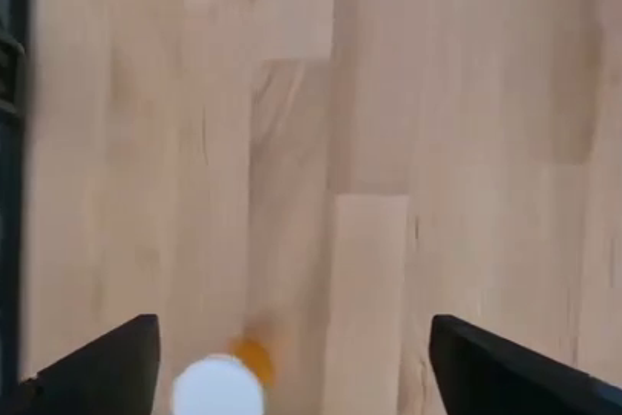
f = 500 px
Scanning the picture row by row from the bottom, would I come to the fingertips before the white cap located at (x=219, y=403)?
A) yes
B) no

B

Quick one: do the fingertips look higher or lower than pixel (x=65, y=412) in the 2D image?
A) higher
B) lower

A

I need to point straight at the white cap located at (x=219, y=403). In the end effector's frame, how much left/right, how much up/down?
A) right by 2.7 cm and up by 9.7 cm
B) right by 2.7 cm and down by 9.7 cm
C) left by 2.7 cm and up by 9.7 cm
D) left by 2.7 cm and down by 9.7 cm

D

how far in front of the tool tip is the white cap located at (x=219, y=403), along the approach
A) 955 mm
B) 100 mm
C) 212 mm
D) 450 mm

B

